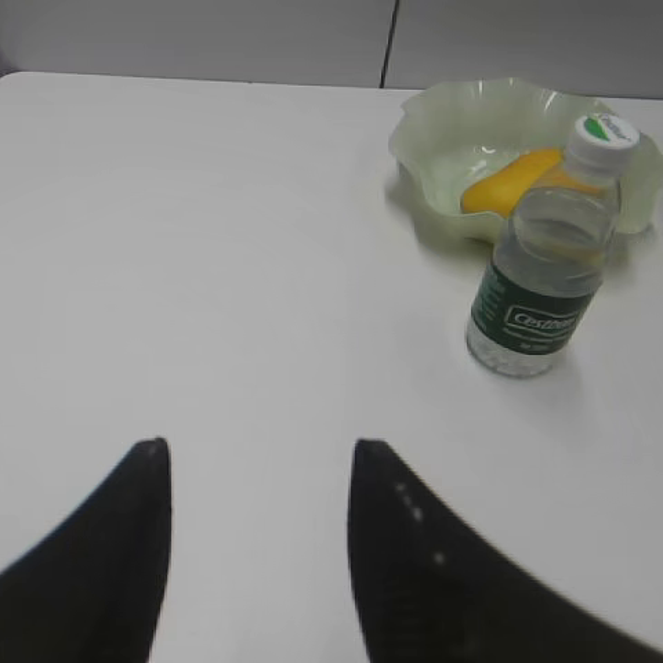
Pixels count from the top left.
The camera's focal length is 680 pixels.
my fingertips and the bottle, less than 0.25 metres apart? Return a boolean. false
